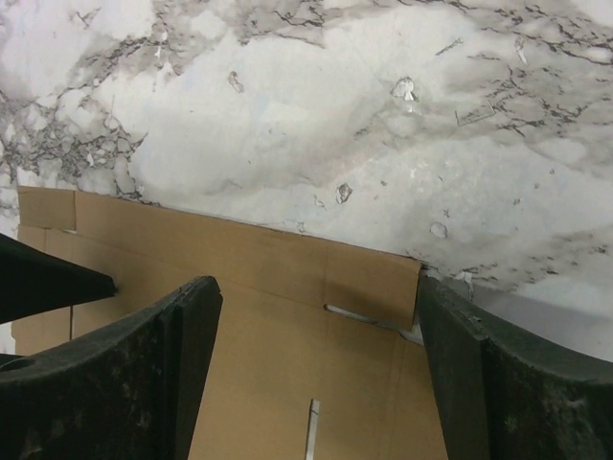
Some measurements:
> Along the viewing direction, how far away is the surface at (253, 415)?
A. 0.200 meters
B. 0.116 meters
A. 0.200 meters
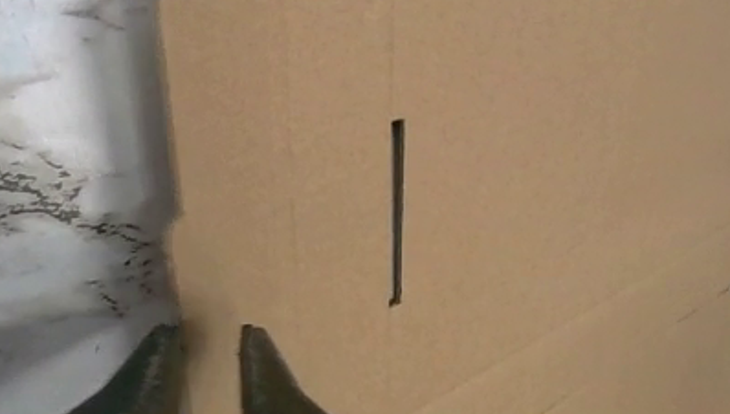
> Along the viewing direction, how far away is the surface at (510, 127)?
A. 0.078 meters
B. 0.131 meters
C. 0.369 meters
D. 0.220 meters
D. 0.220 meters
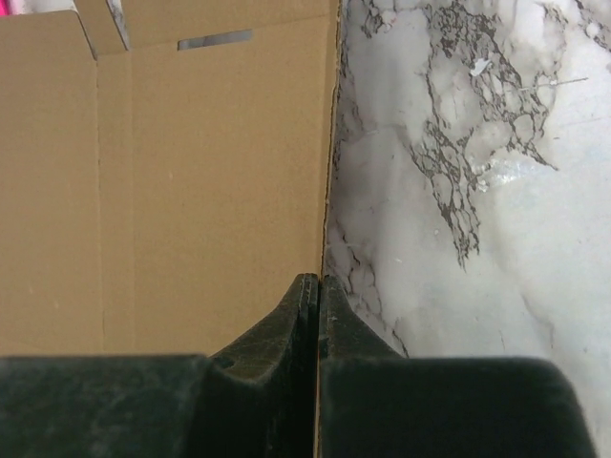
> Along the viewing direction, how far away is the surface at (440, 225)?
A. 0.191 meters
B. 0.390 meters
A. 0.191 meters
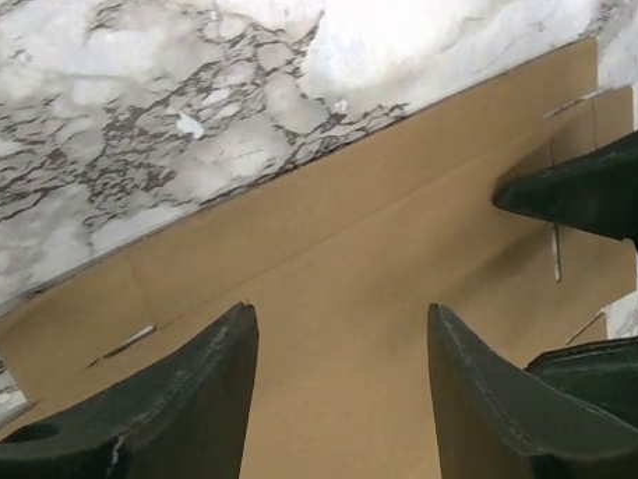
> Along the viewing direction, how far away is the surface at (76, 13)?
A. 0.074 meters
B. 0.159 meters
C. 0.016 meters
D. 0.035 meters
B. 0.159 meters
